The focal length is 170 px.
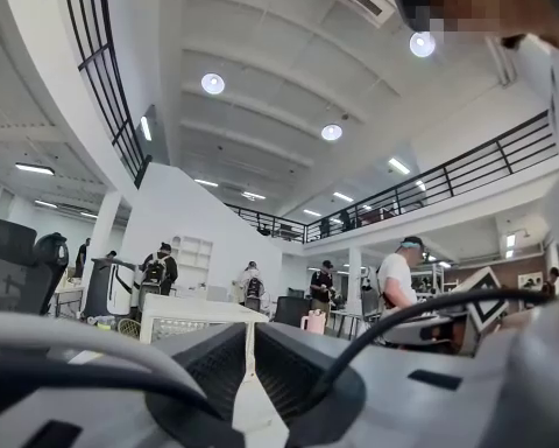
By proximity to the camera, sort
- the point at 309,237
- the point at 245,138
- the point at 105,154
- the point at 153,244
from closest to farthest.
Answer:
the point at 105,154
the point at 153,244
the point at 245,138
the point at 309,237

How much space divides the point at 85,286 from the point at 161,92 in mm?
4303

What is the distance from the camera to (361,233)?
4206 mm

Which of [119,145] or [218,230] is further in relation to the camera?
[218,230]

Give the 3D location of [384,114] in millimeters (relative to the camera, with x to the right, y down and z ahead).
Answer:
(2910, -2899, 4124)

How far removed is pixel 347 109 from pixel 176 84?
4.54 m

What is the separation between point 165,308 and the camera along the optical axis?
0.40m

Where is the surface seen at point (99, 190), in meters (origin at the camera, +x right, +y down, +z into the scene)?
(-3.615, -0.761, 2.431)

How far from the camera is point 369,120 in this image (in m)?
4.55

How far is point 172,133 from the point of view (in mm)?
4365

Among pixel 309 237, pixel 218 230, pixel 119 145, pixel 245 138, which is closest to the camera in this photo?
pixel 119 145

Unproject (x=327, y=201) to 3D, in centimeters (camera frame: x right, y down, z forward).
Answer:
(187.6, -87.9, 682.6)

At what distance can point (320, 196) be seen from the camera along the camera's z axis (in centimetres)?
659.6

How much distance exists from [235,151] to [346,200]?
4452mm

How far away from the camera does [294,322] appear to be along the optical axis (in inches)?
87.56

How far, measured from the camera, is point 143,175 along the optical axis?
3.43 metres

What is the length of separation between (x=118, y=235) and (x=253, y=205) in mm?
4905

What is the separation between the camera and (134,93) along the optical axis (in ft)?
7.41

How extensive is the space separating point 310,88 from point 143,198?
4.87m

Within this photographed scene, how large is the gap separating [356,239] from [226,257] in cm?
323.6

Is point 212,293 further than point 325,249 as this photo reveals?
No

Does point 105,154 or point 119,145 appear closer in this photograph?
point 105,154

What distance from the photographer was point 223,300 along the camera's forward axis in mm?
3491
